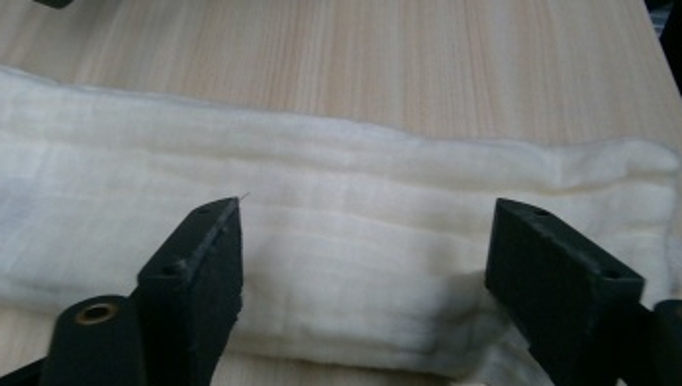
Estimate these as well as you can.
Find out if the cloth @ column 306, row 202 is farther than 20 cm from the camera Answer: no
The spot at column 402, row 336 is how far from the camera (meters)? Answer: ~0.113 m
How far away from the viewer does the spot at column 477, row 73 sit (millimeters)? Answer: ~161 mm
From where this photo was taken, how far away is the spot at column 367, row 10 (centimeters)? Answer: ~17.4 cm
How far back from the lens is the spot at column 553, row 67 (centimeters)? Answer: ~16.5 cm
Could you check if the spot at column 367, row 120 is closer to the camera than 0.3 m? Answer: yes
